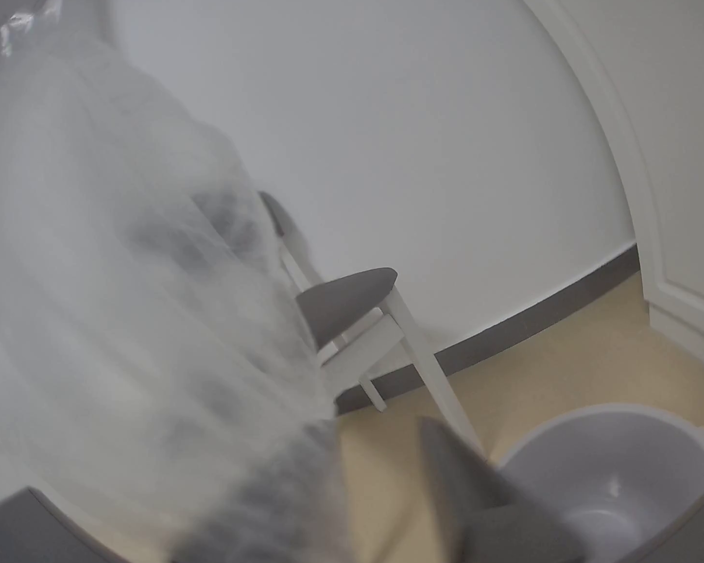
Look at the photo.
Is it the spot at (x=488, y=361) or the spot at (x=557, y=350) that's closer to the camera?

The spot at (x=557, y=350).

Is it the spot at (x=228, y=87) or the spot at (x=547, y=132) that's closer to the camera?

The spot at (x=547, y=132).

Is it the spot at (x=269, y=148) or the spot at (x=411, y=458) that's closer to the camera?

The spot at (x=411, y=458).

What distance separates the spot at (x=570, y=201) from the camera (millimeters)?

About 502 mm.

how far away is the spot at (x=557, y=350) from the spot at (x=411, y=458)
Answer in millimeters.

About 461 mm.

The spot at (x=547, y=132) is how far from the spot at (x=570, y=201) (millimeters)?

About 189 mm.

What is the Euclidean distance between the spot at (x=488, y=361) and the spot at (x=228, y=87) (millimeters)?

About 1096 mm.

